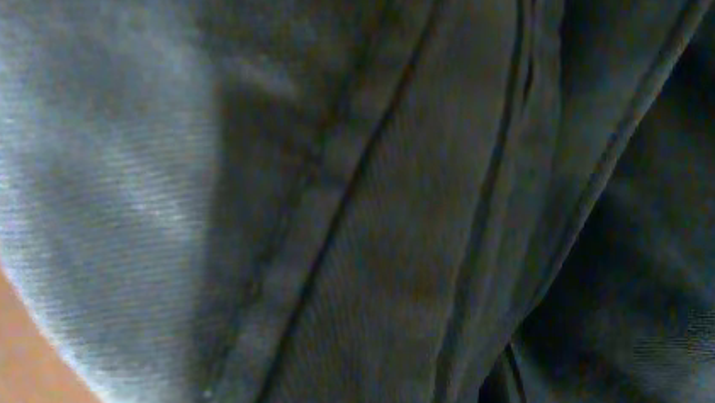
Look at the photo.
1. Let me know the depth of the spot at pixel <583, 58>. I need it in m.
0.098
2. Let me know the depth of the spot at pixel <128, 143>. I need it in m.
0.068
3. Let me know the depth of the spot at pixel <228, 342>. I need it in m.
0.070
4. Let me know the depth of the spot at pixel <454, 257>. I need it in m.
0.081
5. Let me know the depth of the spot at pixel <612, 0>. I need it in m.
0.095
